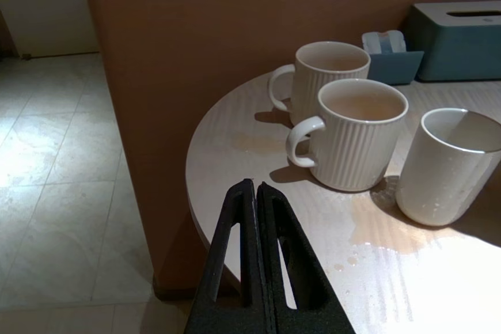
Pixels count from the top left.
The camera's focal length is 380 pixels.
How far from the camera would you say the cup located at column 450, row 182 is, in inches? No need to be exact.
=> 14 inches
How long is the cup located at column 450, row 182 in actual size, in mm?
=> 120 millimeters
